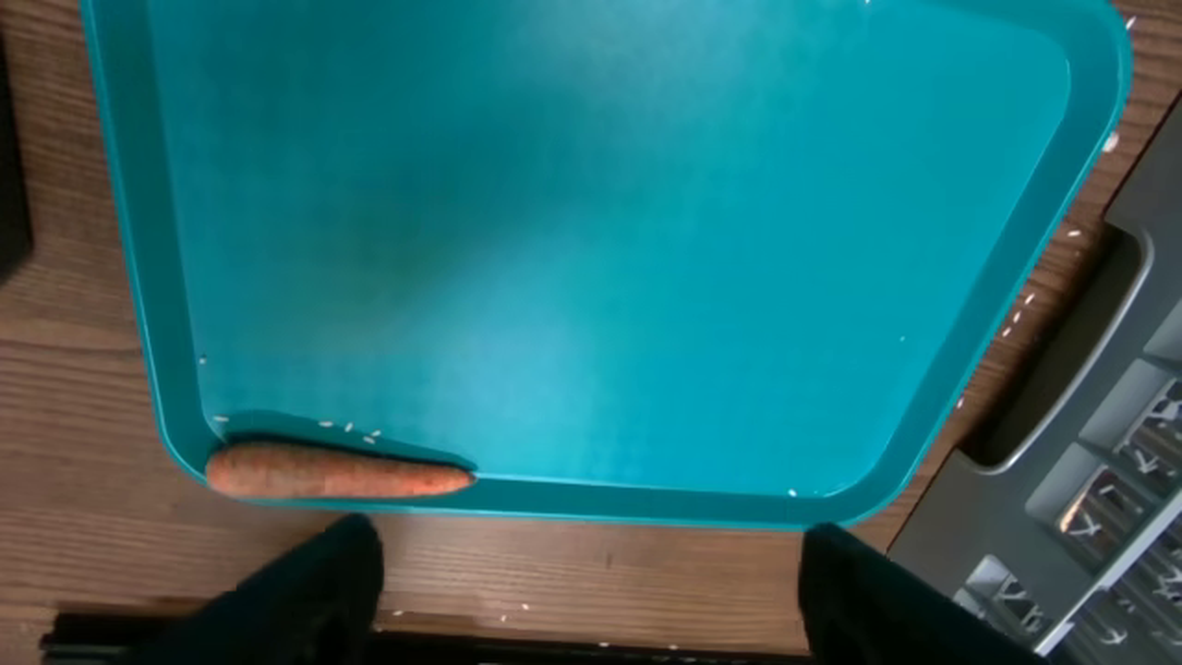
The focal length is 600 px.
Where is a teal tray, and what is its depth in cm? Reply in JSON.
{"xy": [610, 220], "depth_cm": 27.2}
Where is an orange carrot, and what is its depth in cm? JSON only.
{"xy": [333, 475], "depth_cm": 30.1}
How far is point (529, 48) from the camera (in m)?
0.233
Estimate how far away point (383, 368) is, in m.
0.295
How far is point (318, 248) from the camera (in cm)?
26.1
